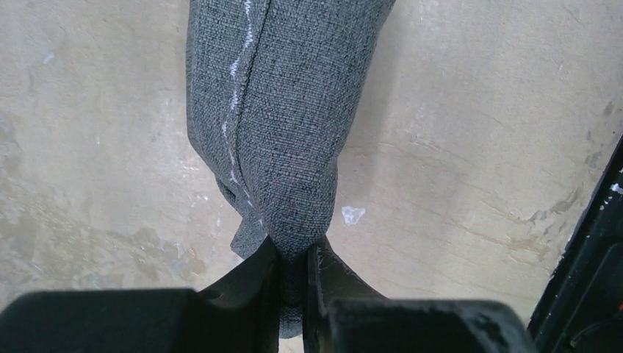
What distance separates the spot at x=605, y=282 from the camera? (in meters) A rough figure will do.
The spot at x=605, y=282 sits about 0.26 meters away.
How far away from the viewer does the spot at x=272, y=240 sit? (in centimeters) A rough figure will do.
12 centimeters.
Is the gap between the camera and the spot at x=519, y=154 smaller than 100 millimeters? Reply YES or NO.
NO
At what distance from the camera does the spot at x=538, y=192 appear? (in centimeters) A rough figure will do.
Around 23 centimeters.
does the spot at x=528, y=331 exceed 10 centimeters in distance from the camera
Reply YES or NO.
YES
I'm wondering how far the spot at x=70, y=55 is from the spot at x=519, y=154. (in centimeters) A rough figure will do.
About 30 centimeters, straight-line.
